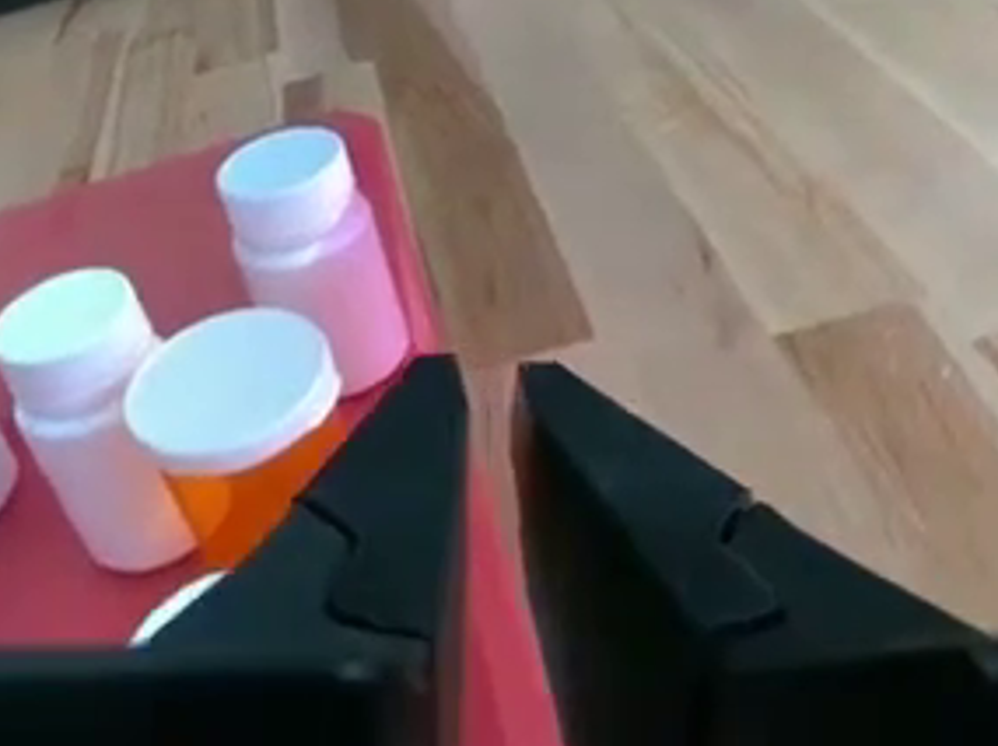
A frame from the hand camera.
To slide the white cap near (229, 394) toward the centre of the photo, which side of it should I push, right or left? left
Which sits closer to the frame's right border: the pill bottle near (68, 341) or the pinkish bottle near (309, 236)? the pinkish bottle
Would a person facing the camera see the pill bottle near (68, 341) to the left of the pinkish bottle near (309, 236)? no
